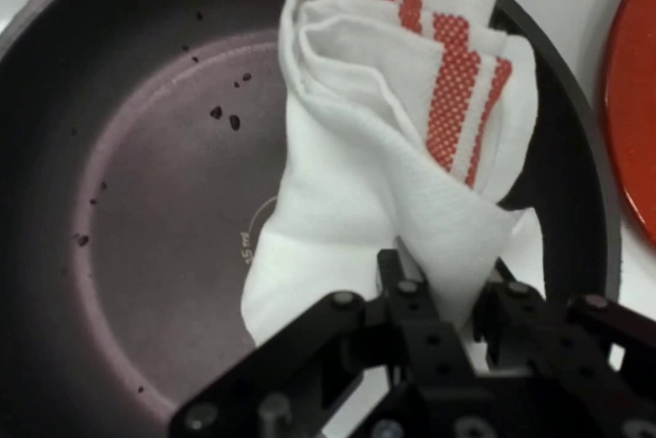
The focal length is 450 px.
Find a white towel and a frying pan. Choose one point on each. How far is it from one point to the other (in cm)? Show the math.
White towel: at (412, 93), depth: about 15.6 cm
Frying pan: at (123, 183), depth: about 25.8 cm
Difference across the image: about 15.5 cm
Depth difference = 25.8 - 15.6 = 10.2 cm
Total distance = sqrt(difference across the image^2 + depth difference^2) = sqrt(15.5^2 + 10.2^2) = 18.6 cm
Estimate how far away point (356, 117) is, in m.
0.15
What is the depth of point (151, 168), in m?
0.26
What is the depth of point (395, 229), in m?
0.16
